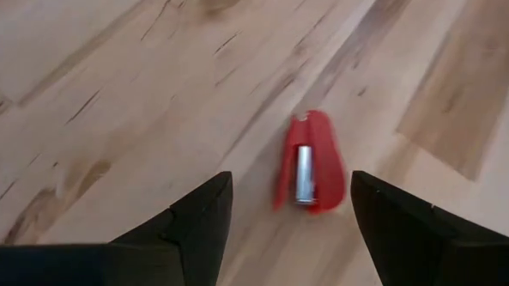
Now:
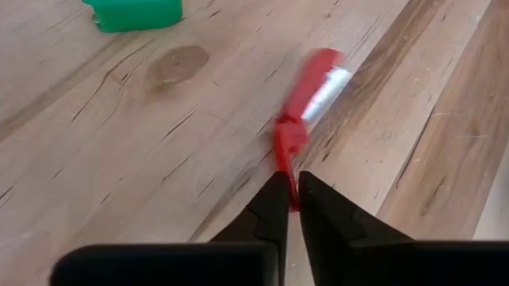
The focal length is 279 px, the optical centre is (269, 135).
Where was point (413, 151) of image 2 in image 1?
[434, 61]
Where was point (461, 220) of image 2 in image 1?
[482, 117]
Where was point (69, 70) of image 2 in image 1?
[136, 1]
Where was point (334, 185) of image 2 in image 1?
[366, 88]
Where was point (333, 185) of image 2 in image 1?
[365, 88]
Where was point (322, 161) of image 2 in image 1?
[353, 68]
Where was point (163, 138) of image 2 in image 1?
[216, 51]
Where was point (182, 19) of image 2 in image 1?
out of view
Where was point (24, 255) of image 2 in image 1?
[118, 135]
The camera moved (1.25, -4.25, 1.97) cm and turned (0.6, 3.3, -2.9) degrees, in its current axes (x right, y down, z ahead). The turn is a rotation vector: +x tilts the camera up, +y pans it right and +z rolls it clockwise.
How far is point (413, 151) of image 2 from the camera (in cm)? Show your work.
Match in image 1: (434, 61)
Lens distortion: small
Without the rotation = (434, 61) rotated by (-0.6, -3.3, 2.9) degrees = (416, 74)
Disparity in y = 74 − 151 = -77 px
Pixels from centre = 74 − 135 = -61 px
Depth = (focal length × move down − pixels from centre × move ahead) / disparity = (279 × (-4.25) − (-61) × 1.97) / (-77) = (-1185.75 − (-120.17)) / (-77) = -1065.58 / (-77) = 13.8 cm
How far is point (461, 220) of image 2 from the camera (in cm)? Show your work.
Match in image 1: (482, 117)
Lens distortion: small
Without the rotation = (482, 117) rotated by (-0.6, -3.3, 2.9) degrees = (458, 131)
Disparity in y = 131 − 220 = -89 px
Pixels from centre = 131 − 135 = -4 px
Depth = (focal length × move down − pixels from centre × move ahead) / disparity = (279 × (-4.25) − (-4) × 1.97) / (-89) = (-1185.75 − (-7.88)) / (-89) = -1177.87 / (-89) = 13.2 cm
